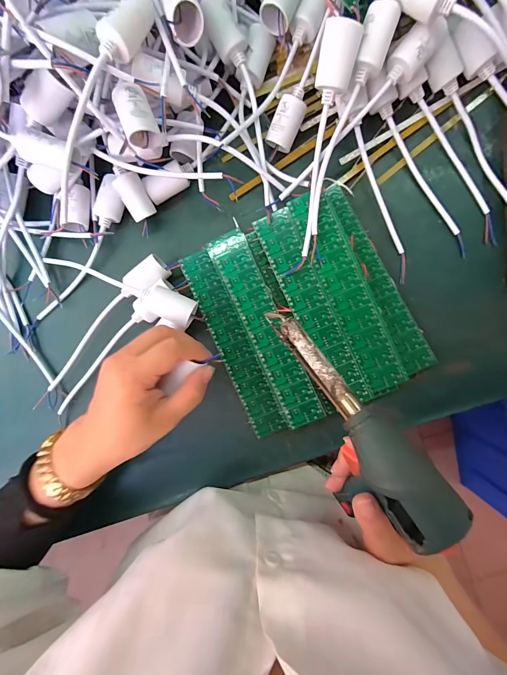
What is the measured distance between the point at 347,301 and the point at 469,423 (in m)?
0.908

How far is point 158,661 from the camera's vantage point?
17.5 cm

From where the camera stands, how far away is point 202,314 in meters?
0.330

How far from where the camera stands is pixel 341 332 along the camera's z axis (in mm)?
308

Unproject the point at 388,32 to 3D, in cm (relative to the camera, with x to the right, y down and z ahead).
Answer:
(11.2, -25.3, 26.0)

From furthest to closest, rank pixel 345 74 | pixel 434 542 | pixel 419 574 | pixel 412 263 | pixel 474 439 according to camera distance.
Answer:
pixel 474 439 > pixel 412 263 > pixel 345 74 > pixel 419 574 > pixel 434 542

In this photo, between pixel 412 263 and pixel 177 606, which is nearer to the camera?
pixel 177 606

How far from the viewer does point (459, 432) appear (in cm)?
101.3

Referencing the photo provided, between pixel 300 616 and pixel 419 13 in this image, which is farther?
pixel 419 13

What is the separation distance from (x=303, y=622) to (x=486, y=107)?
479 millimetres

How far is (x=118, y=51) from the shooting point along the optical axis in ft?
0.790

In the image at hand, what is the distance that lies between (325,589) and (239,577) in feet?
0.187

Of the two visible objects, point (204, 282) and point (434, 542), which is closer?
point (434, 542)

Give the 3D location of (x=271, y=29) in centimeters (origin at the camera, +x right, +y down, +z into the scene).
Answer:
(1.7, -29.0, 29.5)

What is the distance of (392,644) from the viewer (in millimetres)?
182

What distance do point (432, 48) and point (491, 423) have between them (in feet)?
2.944

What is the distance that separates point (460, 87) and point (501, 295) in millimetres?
214

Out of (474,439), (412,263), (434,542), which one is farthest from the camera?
(474,439)

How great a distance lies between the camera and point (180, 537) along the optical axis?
0.801 ft

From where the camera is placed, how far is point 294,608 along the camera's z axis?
19.6cm

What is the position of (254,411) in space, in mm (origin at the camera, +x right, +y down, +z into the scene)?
(1, 78, 329)

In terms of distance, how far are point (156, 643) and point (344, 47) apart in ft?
1.449

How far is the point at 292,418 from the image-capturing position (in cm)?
30.9
